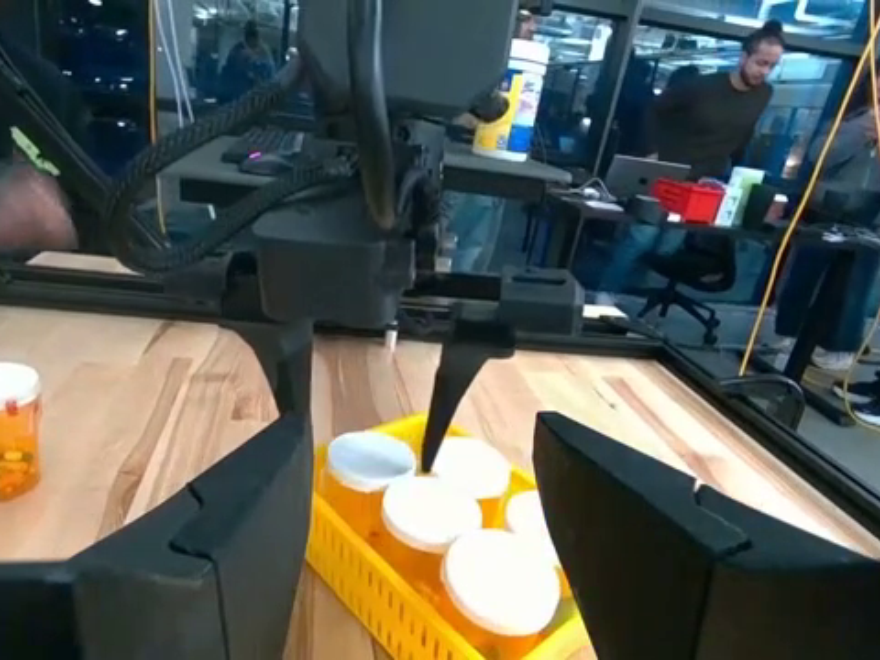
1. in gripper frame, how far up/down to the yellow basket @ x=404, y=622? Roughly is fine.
down: 14 cm
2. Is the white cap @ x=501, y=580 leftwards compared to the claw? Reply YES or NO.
NO
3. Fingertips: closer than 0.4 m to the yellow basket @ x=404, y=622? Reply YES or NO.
YES
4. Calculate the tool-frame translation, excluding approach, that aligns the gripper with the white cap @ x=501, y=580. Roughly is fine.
right: 4 cm and down: 12 cm
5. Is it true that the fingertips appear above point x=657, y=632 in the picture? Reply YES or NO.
YES
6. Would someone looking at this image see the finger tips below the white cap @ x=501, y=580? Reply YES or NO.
NO
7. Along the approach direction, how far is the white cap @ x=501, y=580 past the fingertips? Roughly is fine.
roughly 9 cm
